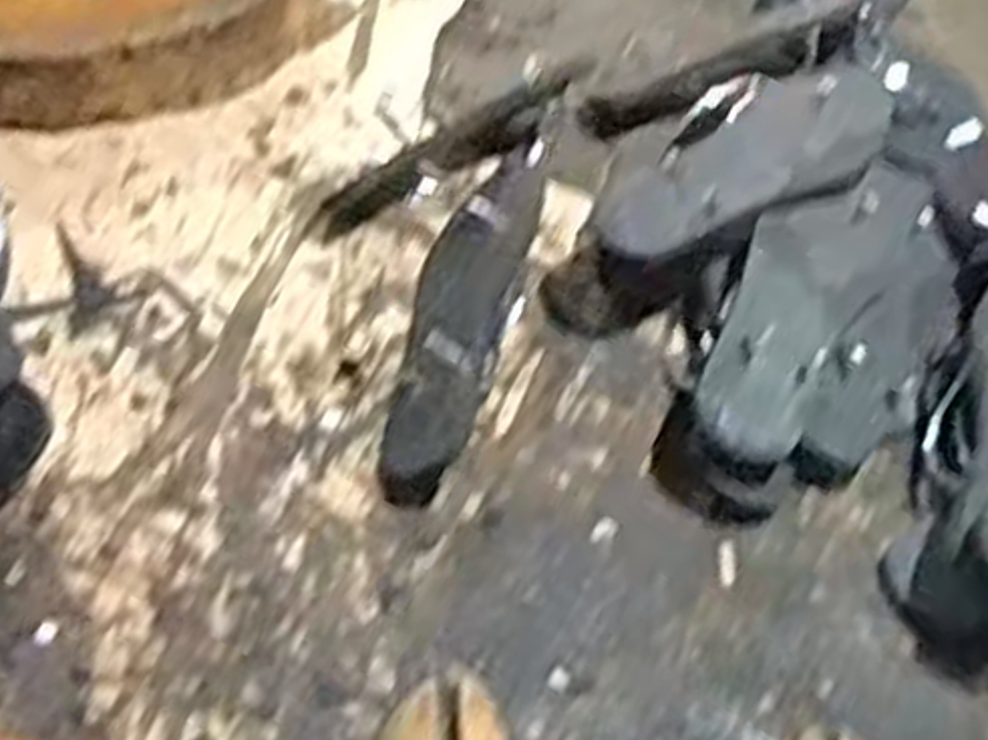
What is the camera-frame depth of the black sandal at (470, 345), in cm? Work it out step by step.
Edge pixels: (510, 153), (417, 508)
True size across the view ≈ 25.2 cm
Apparent size = √((510 − 417)² + (508 − 153)²) = 367 px
Focal length ≈ 1450 px
Distance from the camera = focal length × true size ÷ apparent size = 1450 × 25.2 ÷ 367 = 99.6 cm
